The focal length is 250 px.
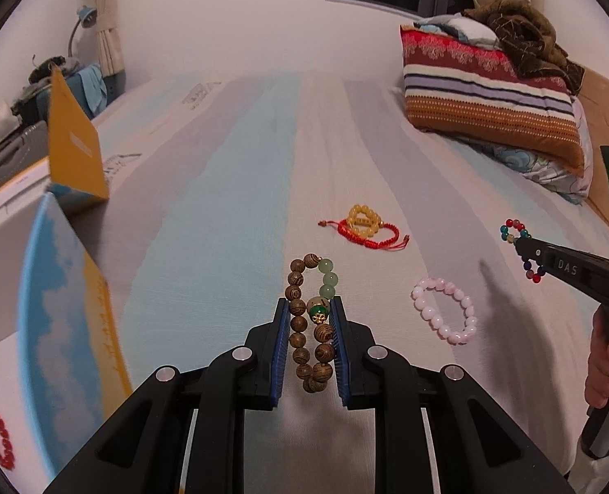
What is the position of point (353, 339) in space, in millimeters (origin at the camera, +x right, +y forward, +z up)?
(17, 85, -33)

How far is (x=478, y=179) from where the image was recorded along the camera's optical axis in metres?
0.45

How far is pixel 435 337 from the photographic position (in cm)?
19.0

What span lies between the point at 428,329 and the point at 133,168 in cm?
51.9

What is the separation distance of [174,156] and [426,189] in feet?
1.50

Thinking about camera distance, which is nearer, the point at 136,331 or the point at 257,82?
the point at 136,331

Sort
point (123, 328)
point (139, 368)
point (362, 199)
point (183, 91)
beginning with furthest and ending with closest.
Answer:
point (183, 91), point (362, 199), point (123, 328), point (139, 368)

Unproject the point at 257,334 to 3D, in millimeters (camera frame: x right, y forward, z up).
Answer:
(-18, 91, -33)

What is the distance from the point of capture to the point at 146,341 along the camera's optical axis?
16.8 cm

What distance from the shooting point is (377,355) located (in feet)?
0.24

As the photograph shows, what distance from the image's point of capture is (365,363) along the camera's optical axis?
73mm

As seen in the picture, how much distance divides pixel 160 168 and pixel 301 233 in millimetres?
298

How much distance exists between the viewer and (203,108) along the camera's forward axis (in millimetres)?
645

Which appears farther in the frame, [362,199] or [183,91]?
[183,91]

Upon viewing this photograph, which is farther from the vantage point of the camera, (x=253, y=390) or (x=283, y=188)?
(x=283, y=188)

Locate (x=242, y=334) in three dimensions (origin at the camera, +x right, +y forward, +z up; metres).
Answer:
(-0.048, 0.184, -0.068)

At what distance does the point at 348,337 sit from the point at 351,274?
152 mm

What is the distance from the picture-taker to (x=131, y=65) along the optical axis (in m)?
0.76

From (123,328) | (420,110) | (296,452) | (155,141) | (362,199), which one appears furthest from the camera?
(420,110)

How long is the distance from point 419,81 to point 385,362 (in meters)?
0.82

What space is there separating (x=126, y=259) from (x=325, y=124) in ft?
1.72

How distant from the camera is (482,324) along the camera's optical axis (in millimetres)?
199

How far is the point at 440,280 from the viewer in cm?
22.7
